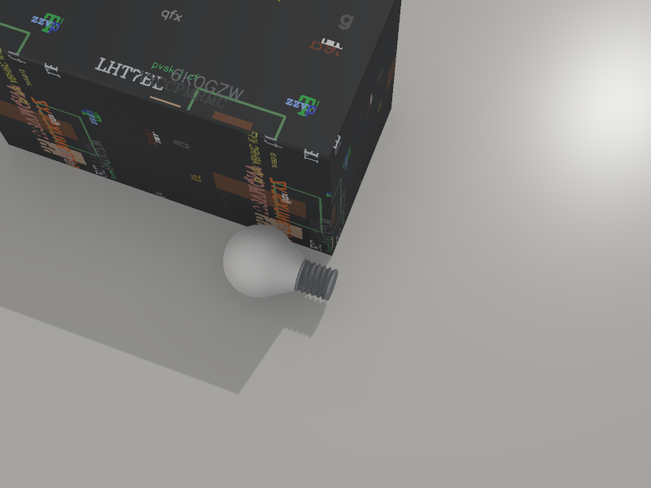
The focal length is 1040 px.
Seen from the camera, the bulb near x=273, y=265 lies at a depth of 353 mm.
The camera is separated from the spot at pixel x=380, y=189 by 389 mm.
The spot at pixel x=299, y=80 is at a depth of 317 mm.
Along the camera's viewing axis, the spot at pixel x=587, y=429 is 354 mm out.
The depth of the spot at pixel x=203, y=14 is 327 mm.
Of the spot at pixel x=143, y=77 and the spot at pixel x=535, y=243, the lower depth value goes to the spot at pixel x=143, y=77.
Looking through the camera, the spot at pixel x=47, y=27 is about 326 mm away.
